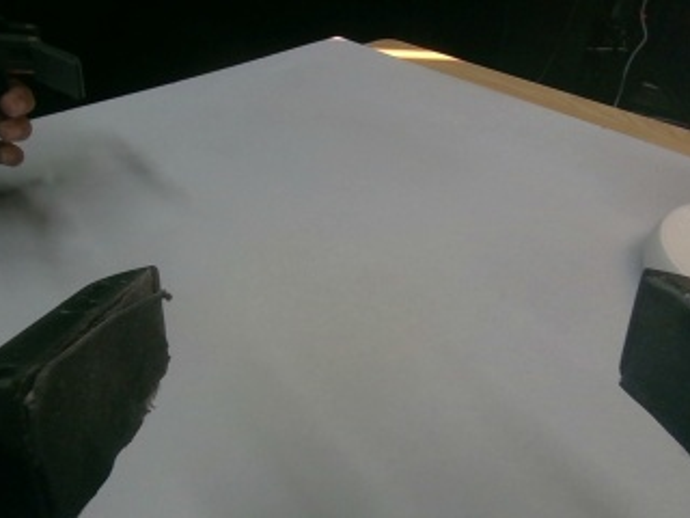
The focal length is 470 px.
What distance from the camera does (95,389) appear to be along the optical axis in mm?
67

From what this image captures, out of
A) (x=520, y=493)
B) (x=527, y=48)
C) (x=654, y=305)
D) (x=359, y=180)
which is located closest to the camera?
(x=654, y=305)

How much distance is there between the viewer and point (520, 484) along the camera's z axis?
19.4 centimetres

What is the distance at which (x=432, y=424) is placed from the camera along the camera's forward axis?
8.50 inches

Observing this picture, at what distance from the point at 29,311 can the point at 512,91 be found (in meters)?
0.512

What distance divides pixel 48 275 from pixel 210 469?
0.608ft

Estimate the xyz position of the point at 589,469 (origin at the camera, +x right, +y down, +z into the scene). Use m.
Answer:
(0.104, 0.089, 0.197)

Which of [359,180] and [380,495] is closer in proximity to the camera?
[380,495]

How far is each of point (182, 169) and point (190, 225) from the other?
0.276 feet

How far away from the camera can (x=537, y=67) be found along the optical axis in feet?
4.997

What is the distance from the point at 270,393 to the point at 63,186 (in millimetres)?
277

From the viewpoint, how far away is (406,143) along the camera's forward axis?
0.418m

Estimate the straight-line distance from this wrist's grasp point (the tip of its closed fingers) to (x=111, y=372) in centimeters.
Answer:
6.1

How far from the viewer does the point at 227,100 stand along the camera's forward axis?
1.660ft

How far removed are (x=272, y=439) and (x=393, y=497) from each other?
59 mm

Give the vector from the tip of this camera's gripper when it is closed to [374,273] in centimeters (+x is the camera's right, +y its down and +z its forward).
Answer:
(1.0, 0.2, 18.2)

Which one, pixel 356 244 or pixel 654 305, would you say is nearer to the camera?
pixel 654 305

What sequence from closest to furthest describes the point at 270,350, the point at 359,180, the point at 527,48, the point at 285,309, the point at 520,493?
the point at 520,493, the point at 270,350, the point at 285,309, the point at 359,180, the point at 527,48

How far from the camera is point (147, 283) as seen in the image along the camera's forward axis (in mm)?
87

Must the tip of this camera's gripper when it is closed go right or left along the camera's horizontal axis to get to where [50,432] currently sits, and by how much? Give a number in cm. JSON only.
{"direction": "left", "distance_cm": 4.5}

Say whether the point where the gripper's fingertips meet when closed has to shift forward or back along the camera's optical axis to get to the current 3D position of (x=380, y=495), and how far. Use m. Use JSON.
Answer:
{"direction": "forward", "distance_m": 0.081}

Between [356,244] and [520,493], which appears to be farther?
[356,244]

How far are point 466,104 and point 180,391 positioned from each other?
0.387 metres

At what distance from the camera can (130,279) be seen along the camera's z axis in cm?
8.5

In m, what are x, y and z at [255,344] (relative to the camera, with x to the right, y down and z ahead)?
(-0.049, 0.046, 0.255)

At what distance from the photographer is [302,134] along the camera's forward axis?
1.442 ft

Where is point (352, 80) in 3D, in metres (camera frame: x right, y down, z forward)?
(0.009, -0.204, 0.535)
